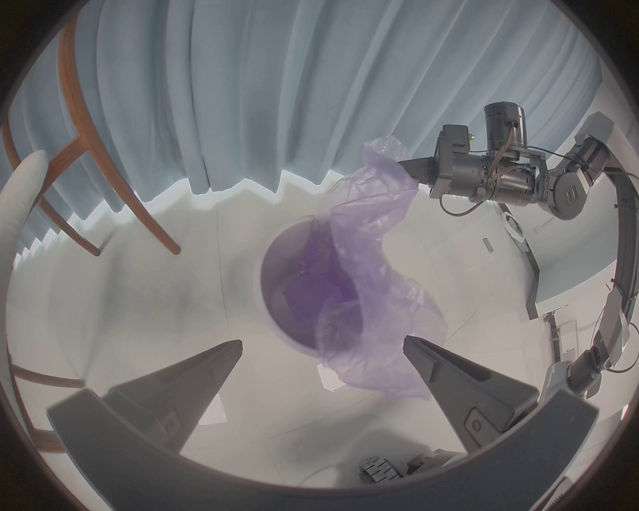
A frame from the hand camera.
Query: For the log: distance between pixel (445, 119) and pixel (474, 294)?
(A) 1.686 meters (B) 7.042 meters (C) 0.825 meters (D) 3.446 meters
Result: (C) 0.825 meters
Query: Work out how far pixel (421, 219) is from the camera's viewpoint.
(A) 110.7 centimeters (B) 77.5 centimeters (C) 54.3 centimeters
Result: (B) 77.5 centimeters
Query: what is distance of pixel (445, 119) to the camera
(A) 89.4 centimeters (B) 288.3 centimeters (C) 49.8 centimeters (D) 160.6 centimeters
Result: (C) 49.8 centimeters
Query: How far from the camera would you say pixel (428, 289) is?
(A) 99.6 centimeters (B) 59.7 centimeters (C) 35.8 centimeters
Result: (B) 59.7 centimeters
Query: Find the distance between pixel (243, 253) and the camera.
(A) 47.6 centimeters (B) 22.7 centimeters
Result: (A) 47.6 centimeters
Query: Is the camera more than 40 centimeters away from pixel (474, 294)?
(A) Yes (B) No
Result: (A) Yes
